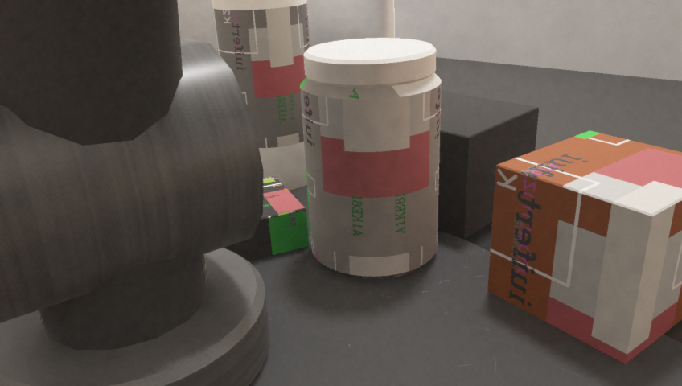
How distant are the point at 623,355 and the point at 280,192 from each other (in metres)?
0.239

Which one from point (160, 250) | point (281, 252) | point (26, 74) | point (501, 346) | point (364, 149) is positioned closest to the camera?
point (26, 74)

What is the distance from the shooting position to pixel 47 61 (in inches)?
7.62

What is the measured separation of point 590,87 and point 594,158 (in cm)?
52.9

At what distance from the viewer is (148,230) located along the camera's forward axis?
9.09 inches

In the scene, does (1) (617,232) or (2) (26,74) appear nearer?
(2) (26,74)

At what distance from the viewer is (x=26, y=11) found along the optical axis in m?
0.184

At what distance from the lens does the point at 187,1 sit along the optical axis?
74.2 centimetres

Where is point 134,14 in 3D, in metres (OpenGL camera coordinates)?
(-0.071, 0.061, -0.200)

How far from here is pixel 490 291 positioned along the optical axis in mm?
340

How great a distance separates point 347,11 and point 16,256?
850 millimetres

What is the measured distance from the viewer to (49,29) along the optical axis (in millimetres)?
188

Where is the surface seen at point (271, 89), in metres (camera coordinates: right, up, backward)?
(-0.055, 0.082, -0.465)

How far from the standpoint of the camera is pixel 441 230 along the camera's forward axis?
415 millimetres

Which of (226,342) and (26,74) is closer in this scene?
(26,74)

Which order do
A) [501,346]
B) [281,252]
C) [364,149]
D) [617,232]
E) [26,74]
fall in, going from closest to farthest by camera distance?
1. [26,74]
2. [617,232]
3. [501,346]
4. [364,149]
5. [281,252]

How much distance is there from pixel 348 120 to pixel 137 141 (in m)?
0.127

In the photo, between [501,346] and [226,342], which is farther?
[501,346]

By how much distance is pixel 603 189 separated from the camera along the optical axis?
275mm

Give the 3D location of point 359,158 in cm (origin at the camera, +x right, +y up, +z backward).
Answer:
(1.0, 1.9, -32.4)

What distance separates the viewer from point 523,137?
42.6 centimetres

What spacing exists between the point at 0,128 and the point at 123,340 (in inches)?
4.04

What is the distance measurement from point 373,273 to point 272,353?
8.3 cm
